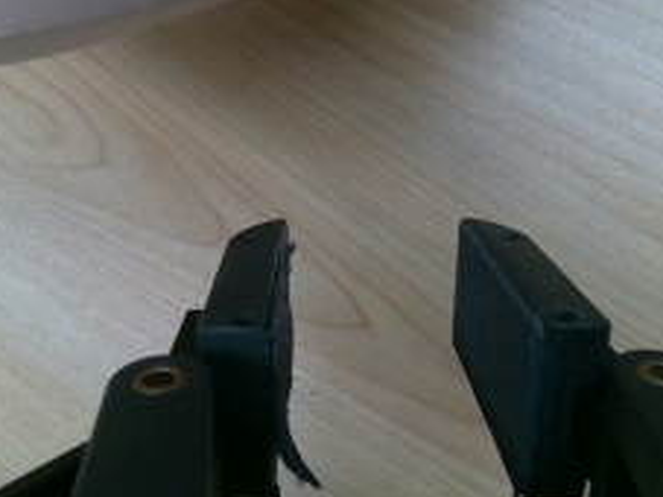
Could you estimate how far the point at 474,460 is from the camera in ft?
0.490

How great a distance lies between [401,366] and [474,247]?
6.2cm

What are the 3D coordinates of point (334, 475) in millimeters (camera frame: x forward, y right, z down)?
(151, 1, 53)

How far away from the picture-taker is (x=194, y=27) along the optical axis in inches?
6.19

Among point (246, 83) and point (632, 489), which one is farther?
point (246, 83)

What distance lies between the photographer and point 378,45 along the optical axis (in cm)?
15.5

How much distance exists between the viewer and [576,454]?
0.253ft

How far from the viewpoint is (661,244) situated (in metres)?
0.149

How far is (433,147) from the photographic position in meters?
0.153

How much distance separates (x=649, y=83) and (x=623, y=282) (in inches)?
1.89

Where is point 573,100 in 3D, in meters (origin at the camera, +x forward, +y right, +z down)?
(0.152, 0.058, -0.035)

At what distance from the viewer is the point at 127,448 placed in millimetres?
61

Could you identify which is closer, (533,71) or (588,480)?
(588,480)

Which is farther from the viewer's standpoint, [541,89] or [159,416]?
[541,89]

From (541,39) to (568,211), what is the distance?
0.139ft

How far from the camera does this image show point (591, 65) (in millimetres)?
152

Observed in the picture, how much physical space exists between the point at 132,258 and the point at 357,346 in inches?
2.32

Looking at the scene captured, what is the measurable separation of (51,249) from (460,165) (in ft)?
0.338

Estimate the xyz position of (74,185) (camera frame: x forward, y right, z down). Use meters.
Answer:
(0.157, -0.065, -0.016)

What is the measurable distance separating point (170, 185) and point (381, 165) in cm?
5.2

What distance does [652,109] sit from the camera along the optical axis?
15.1cm
